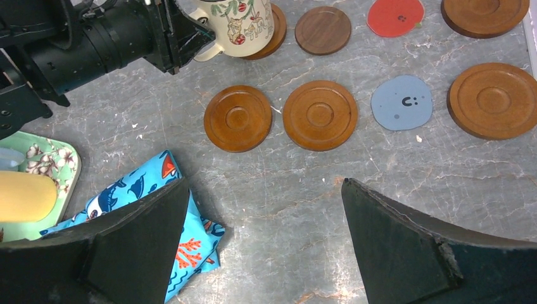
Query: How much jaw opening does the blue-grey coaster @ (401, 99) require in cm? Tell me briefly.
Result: Approximately 8.4 centimeters.
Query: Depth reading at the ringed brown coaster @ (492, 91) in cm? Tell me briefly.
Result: It's about 36.9 centimeters away.
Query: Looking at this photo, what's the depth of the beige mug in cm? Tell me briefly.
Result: The beige mug sits about 35.0 centimeters away.
